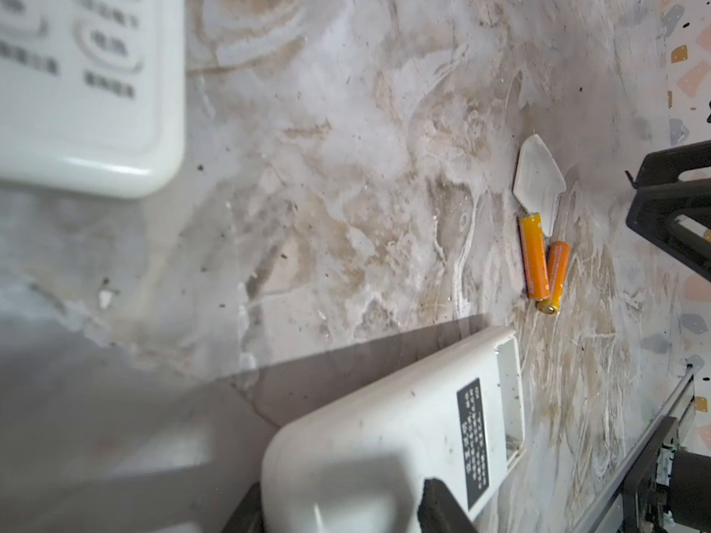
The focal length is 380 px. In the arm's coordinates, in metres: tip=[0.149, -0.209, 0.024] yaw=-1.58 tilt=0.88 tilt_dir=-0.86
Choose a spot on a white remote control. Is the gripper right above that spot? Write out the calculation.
White remote control: pixel (0, 53)
Spot straight below the gripper: (342, 510)
Error right in the image ≈ -0.067 m
Error up in the image ≈ 0.078 m
Image right, in the arm's axes = (cos(yaw), sin(yaw)) = (cos(-1.58), sin(-1.58)) = (-0.009, -1.000)
Image up, in the arm's axes = (-sin(yaw), cos(yaw)) = (1.000, -0.009)
Move = error right × image right + error up × image up = -0.067 × (-0.009, -1.000) + 0.078 × (1.000, -0.009) = (0.079, 0.066) m
Goal = tip + move = (0.149, -0.209) + (0.079, 0.066) = (0.228, -0.143) m
Distance to move = √(0.079² + 0.066²) = 0.103 m
Lined up (within 0.02 m)? 0.103 ≥ 0.02, so no
